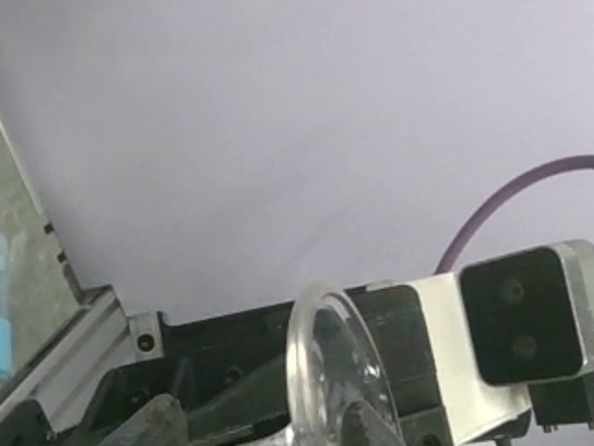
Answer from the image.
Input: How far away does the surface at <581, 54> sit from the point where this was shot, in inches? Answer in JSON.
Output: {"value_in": 24.8}
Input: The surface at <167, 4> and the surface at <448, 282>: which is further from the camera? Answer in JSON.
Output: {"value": "surface at <167, 4>"}
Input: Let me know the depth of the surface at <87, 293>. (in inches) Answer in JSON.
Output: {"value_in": 29.9}
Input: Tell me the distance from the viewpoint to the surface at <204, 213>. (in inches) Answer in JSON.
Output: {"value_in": 28.7}
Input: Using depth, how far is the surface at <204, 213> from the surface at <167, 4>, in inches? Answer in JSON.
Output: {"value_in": 7.1}
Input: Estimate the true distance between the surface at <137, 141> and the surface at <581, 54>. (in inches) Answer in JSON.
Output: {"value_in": 14.7}
